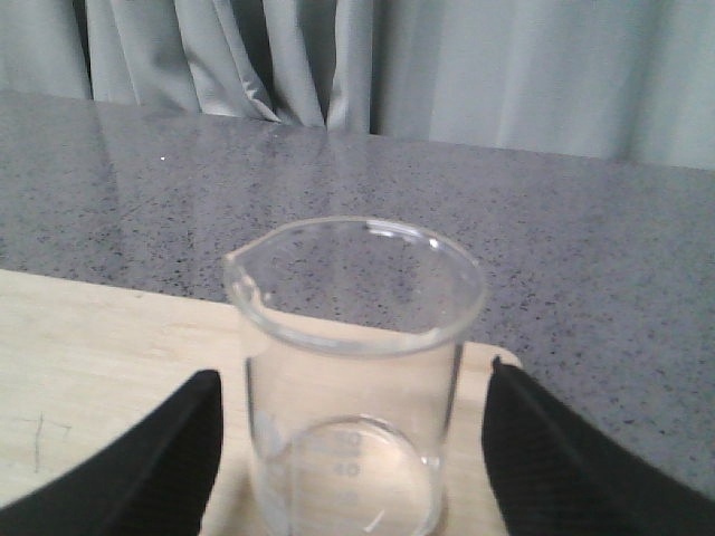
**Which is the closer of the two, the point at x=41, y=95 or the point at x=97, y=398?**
the point at x=97, y=398

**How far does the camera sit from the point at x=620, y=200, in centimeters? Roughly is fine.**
approximately 37 cm

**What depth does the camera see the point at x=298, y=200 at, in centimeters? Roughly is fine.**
approximately 34 cm

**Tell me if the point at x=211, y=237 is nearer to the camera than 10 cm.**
no

